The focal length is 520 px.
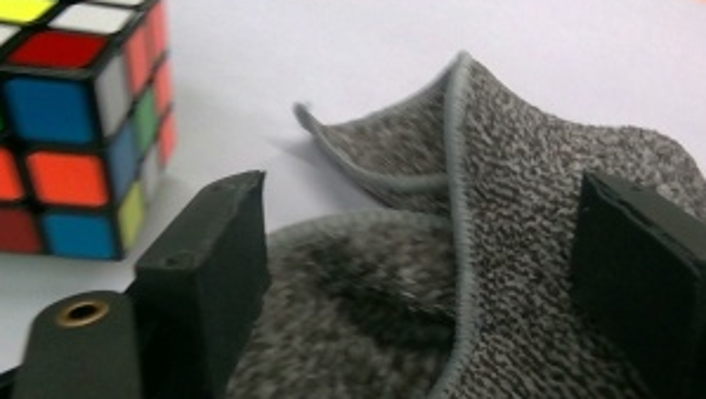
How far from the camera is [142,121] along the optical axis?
14.3 cm

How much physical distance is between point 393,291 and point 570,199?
0.051 meters

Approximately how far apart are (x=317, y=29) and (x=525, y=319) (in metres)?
0.205

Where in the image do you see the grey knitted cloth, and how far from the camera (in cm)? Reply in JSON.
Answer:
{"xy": [541, 246], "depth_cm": 11.4}

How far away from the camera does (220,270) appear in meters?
0.077

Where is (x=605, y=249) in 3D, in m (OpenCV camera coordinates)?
(0.043, 0.009, 0.086)

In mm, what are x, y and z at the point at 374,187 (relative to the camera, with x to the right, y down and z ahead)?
(8, -4, 182)

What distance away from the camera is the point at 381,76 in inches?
9.44

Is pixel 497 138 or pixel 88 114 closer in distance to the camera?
pixel 88 114

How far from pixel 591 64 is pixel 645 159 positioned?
155 mm

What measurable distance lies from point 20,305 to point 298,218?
0.084m

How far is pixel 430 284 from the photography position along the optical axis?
0.136 m

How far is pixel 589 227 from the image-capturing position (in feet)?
0.301

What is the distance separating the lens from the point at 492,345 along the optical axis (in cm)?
10.6

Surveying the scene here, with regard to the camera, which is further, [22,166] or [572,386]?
[22,166]

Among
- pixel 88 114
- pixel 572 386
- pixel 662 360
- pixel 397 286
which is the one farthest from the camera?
pixel 397 286

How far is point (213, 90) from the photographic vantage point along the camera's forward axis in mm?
223

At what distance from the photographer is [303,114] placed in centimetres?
20.6
